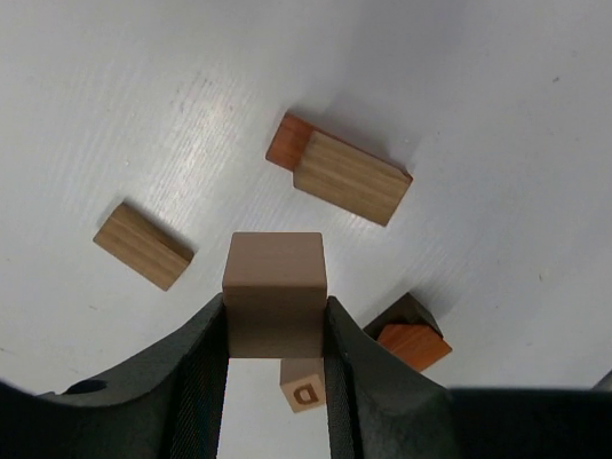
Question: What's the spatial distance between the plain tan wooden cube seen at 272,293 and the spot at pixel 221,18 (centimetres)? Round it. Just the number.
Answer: 19

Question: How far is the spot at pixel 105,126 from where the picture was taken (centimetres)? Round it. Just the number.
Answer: 28

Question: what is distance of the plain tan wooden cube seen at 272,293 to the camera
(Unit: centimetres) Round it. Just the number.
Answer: 13

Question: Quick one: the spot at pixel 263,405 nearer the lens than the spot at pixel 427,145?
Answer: no

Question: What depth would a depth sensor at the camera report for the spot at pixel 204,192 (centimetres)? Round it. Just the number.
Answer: 30

